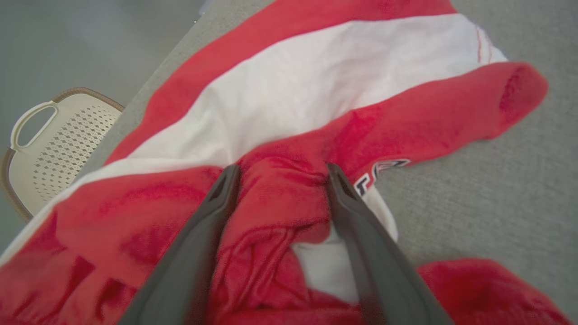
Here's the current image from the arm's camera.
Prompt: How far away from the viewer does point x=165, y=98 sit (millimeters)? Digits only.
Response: 146

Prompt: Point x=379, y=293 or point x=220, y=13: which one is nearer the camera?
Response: point x=379, y=293

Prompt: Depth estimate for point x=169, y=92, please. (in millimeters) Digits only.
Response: 147

